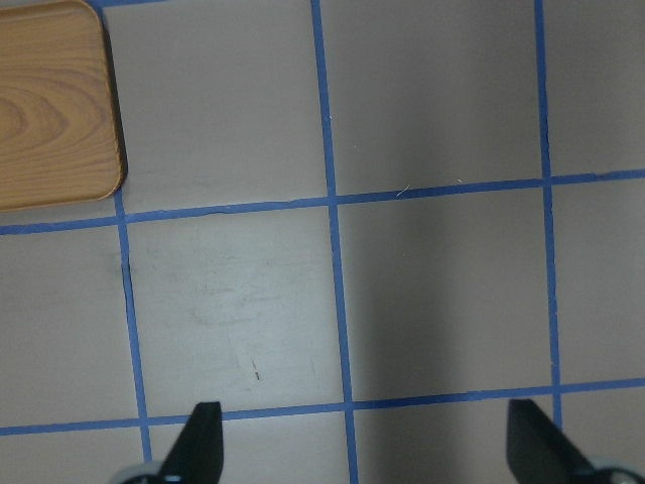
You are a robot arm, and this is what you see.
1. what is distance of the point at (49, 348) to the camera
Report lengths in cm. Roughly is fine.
54cm
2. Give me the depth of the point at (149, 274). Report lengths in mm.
536mm
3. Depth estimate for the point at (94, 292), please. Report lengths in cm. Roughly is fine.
54cm
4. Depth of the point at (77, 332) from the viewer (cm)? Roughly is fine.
54cm
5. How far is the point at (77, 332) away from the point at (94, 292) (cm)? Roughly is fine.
5cm
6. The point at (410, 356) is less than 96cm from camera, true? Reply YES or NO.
YES
